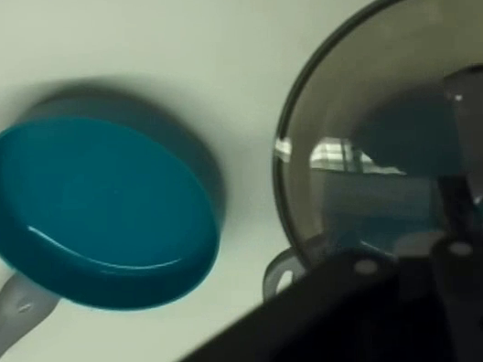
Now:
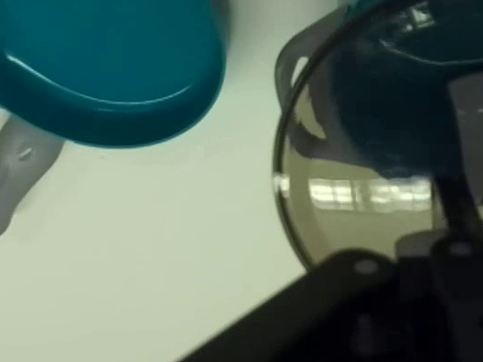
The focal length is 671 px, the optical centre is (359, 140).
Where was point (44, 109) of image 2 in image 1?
[51, 271]
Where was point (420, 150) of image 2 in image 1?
moved
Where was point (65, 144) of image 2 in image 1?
[60, 302]
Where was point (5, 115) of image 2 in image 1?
[11, 272]
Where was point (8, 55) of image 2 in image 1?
[29, 226]
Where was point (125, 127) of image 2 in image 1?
[121, 291]
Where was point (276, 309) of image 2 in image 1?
on the gripper
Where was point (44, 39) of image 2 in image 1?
[60, 210]
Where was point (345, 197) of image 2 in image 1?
out of view
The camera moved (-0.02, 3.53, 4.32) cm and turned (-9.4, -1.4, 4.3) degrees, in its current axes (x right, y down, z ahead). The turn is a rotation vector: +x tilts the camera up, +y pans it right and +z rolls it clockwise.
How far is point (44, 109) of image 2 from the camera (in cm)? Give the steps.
In image 1: (51, 271)
Lens distortion: small
Without the rotation = (51, 271) rotated by (9.4, 1.4, -4.3) degrees = (83, 180)
Parallax in y = 180 - 109 = 71 px
Pixels from centre = 180 - 140 = 40 px
Depth = (focal length × move down - pixels from centre × move ahead) / parallax = (671 × 3.53 - 40 × 4.32) / 71 = (2368.63 - 172.8) / 71 = 2195.83 / 71 = 30.9 cm
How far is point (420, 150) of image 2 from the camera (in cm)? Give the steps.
In image 1: it moved, so can't triangulate
Estimated depth ≈ 17.9 cm
